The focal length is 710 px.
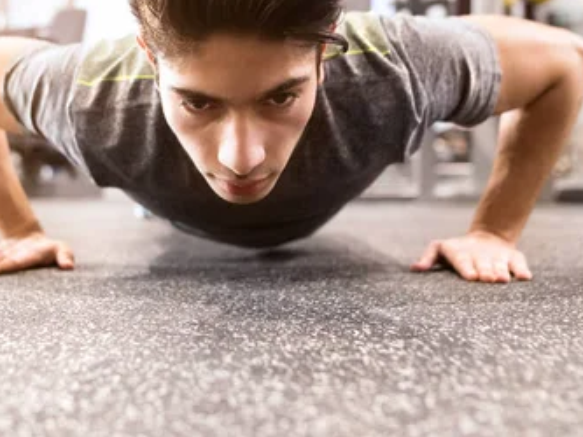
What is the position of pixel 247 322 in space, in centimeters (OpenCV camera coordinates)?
(-3, 8, 56)

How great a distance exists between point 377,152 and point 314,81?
0.62 feet

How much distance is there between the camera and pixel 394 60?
2.29ft

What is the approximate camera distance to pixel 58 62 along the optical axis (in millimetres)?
739

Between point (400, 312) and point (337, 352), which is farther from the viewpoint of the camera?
point (400, 312)

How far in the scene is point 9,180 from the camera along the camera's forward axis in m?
0.89

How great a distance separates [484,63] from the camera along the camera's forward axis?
74 cm

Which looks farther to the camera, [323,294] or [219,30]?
[323,294]

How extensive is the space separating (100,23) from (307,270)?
4.60 meters

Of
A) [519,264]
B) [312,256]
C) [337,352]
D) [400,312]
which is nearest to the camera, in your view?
[337,352]

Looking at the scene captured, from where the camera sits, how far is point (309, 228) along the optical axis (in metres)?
0.91

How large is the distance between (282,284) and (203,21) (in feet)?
1.07

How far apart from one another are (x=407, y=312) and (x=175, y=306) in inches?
7.8

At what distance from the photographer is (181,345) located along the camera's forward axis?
1.60 feet

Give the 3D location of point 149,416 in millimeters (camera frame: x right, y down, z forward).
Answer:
(-70, 98, 354)

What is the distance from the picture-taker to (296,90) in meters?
0.57

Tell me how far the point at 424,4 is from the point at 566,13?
3379mm

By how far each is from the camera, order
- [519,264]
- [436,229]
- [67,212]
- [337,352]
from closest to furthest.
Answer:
[337,352], [519,264], [436,229], [67,212]

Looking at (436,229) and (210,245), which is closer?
(210,245)

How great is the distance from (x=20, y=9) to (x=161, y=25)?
3.31 metres

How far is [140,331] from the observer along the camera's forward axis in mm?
529

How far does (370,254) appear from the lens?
1031 mm

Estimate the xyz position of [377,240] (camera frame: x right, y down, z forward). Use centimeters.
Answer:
(15, 4, 124)
